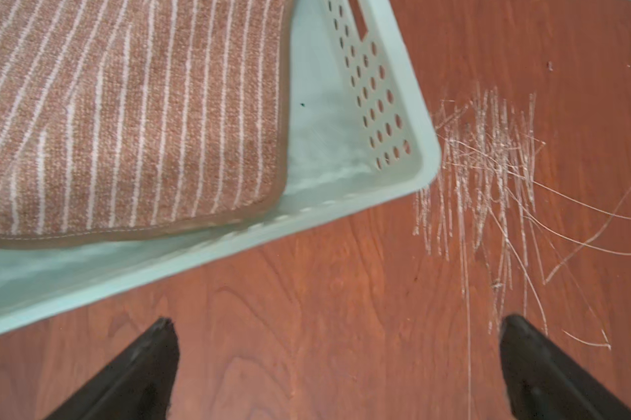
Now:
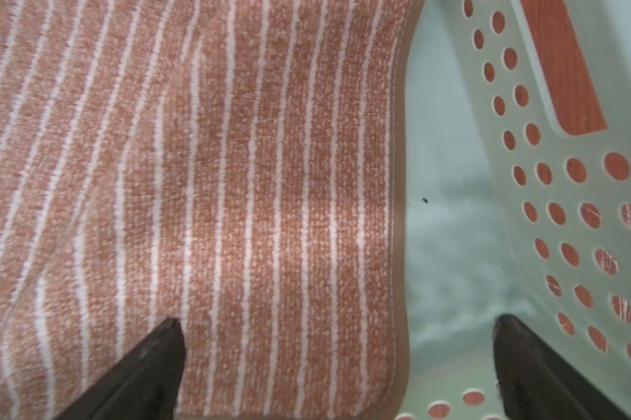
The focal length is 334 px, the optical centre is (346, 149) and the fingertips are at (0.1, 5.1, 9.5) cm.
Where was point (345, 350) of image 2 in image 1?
[246, 186]
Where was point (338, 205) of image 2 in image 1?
[245, 104]
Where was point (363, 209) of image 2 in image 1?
[261, 106]
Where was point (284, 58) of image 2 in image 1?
[209, 10]
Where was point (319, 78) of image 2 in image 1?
[233, 27]
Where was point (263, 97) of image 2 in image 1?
[196, 34]
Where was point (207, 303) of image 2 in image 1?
[155, 160]
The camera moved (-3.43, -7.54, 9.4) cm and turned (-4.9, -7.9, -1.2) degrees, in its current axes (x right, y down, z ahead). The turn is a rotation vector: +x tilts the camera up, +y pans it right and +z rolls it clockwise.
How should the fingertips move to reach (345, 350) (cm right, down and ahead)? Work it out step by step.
In image 1: (246, 186)
Lens distortion: small
Without the rotation = (246, 186) rotated by (4.9, 7.9, 1.2) degrees = (294, 155)
Shift in y = 155 - 350 = -195 px
Pixels from centre = 155 - 149 = 6 px
Depth = (focal length × move down - pixels from centre × move ahead) / shift = (334 × (-7.54) - 6 × 9.4) / (-195) = (-2518.36 - 56.4) / (-195) = -2574.76 / (-195) = 13.2 cm
Right of the camera ≈ 0.0 cm
Down from the camera ≈ 7.4 cm
From the fingertips = (right, down, depth) - fingertips = (0.0, 7.4, 13.2) - (0.1, 5.1, 9.5) = (-0.1, 2.3, 3.7) cm
Is that point where the fingertips would close? no
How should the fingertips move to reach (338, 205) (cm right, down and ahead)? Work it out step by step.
In image 1: (245, 104)
Lens distortion: small
Without the rotation = (245, 104) rotated by (4.9, 7.9, 1.2) degrees = (294, 75)
Shift in y = 75 - 205 = -130 px
Pixels from centre = 75 - 149 = -74 px
Depth = (focal length × move down - pixels from centre × move ahead) / shift = (334 × (-7.54) - (-74) × 9.4) / (-130) = (-2518.36 - (-695.6)) / (-130) = -1822.76 / (-130) = 14.0 cm
Right of the camera ≈ -0.3 cm
Down from the camera ≈ 2.2 cm
From the fingertips = (right, down, depth) - fingertips = (-0.3, 2.2, 14.0) - (0.1, 5.1, 9.5) = (-0.4, -2.9, 4.5) cm
Is that point where the fingertips would close? no
